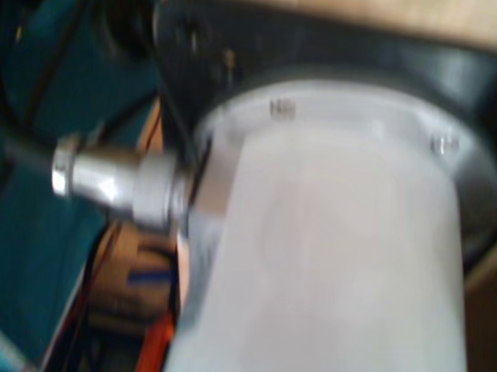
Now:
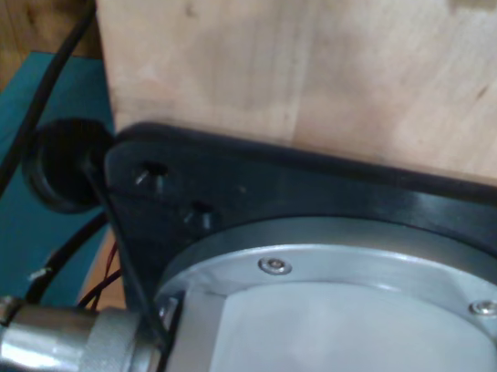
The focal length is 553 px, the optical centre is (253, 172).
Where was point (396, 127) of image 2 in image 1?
out of view
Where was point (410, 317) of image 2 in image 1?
[384, 149]
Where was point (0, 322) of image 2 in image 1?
[71, 152]
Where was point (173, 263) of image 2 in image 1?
[203, 112]
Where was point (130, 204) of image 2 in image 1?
[171, 58]
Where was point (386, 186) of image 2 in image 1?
[368, 38]
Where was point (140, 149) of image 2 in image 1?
[181, 6]
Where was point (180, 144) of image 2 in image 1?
[211, 2]
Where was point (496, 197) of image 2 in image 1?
[452, 49]
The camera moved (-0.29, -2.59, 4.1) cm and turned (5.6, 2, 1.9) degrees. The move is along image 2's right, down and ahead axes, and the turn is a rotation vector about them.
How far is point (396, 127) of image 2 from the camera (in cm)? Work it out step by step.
In image 1: out of view, so can't triangulate
Depth by eye ≈ 11.2 cm
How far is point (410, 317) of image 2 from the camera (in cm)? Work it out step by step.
In image 1: (384, 149)
Lens distortion: small
Without the rotation = (384, 149) rotated by (-5.6, -2, -1.9) degrees = (364, 199)
Shift in y = 199 - 317 = -118 px
Pixels from centre = 199 - 172 = 27 px
Depth = (focal length * move down - pixels from centre * move ahead) / shift = (553 * (-2.59) - 27 * 4.1) / (-118) = (-1432.27 - 110.7) / (-118) = -1542.97 / (-118) = 13.1 cm
